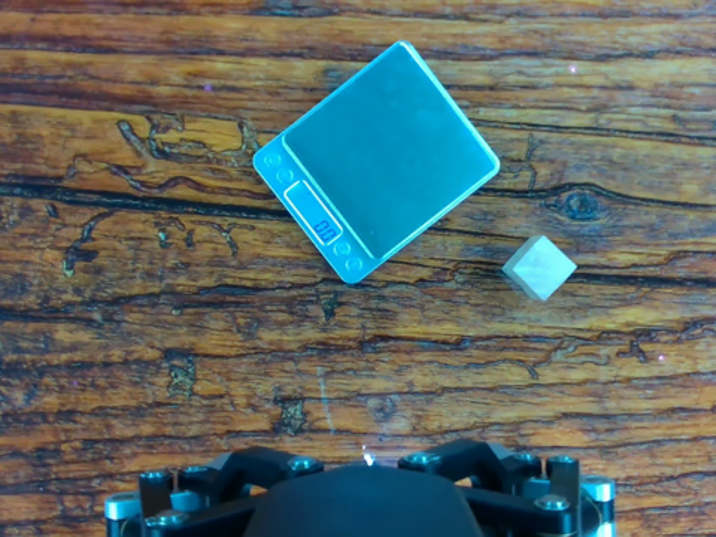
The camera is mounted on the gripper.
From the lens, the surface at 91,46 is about 44.0 cm away.
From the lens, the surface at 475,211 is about 44.2 cm away.
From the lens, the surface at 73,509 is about 43.9 cm away.
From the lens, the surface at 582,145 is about 44.2 cm away.
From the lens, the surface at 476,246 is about 44.2 cm away.
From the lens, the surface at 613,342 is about 44.2 cm away.
